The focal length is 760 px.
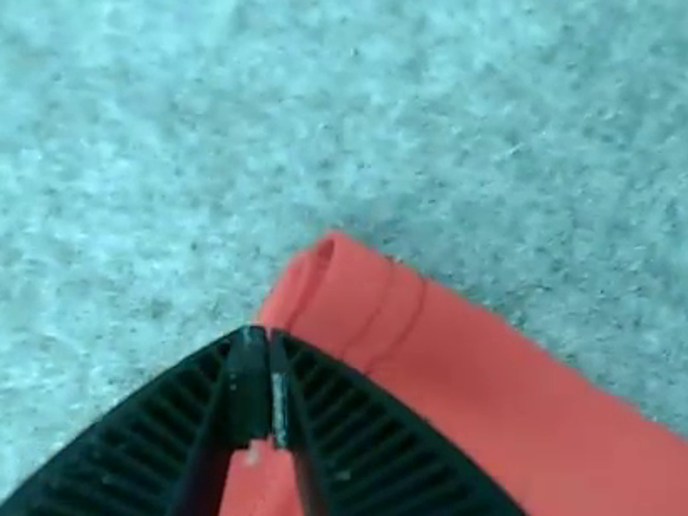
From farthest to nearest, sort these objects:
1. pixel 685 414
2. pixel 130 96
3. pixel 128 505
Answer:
pixel 685 414 → pixel 130 96 → pixel 128 505

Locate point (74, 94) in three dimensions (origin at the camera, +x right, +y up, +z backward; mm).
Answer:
(-44, 27, -122)

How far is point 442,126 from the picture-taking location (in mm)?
132

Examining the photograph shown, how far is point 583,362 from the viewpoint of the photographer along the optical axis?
151 mm

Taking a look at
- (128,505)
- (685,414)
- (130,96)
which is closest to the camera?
(128,505)

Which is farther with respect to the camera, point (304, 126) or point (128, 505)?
point (304, 126)

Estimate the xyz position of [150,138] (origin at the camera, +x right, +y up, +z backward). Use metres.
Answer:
(-0.033, 0.020, -0.126)

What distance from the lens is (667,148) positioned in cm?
13.9

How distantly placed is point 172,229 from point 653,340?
0.307ft

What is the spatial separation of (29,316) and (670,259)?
117mm

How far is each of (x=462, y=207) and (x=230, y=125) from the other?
4.4cm

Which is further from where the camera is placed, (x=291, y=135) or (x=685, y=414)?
(x=685, y=414)

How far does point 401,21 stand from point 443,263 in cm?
4.4

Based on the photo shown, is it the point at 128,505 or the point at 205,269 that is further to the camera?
the point at 205,269

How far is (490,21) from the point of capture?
0.416 feet

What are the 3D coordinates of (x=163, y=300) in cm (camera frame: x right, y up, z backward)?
(-3.2, -0.8, -13.6)

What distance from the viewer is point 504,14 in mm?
127

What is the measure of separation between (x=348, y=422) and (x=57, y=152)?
0.217ft

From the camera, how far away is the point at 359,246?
0.428ft

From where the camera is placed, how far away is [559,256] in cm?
14.3

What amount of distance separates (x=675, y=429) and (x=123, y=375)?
109mm

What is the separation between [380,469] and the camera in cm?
9.6

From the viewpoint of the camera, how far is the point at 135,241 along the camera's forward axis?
0.432 ft
